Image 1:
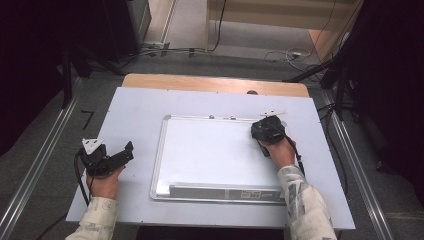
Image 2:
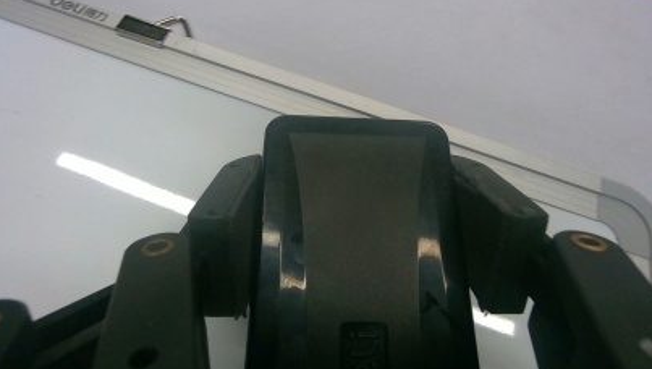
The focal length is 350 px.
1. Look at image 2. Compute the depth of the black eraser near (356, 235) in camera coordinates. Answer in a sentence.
I'd estimate 8.3 centimetres.
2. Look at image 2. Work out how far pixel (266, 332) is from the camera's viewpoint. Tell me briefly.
7.5 centimetres from the camera.
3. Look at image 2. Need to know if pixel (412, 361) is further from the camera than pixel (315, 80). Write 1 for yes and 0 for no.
0
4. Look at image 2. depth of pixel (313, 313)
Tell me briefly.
Approximately 7.5 centimetres.
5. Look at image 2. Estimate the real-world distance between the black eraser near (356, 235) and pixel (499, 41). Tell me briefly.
About 13.9 centimetres.
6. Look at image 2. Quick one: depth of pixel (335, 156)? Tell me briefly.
9.3 centimetres, roughly.
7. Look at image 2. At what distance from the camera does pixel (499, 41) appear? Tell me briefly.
About 16.8 centimetres.
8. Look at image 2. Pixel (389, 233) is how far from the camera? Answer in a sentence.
Its depth is about 8.4 centimetres.
